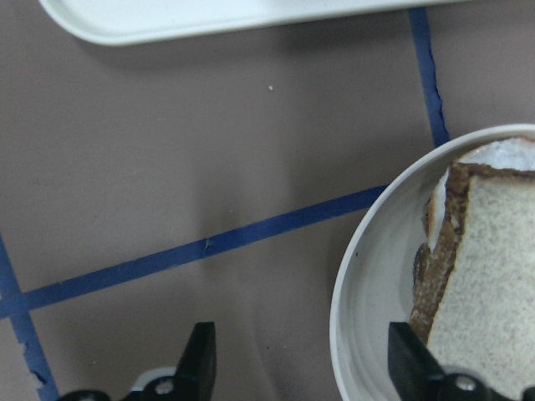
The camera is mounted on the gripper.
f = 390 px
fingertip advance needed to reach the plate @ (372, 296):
5.4 cm
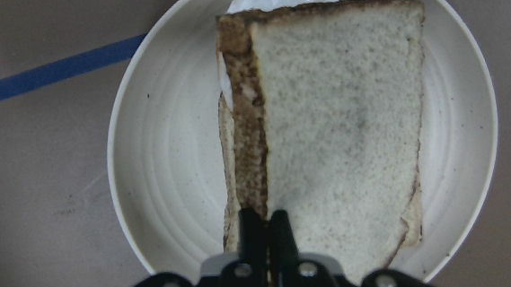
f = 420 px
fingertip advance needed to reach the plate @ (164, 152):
5.8 cm
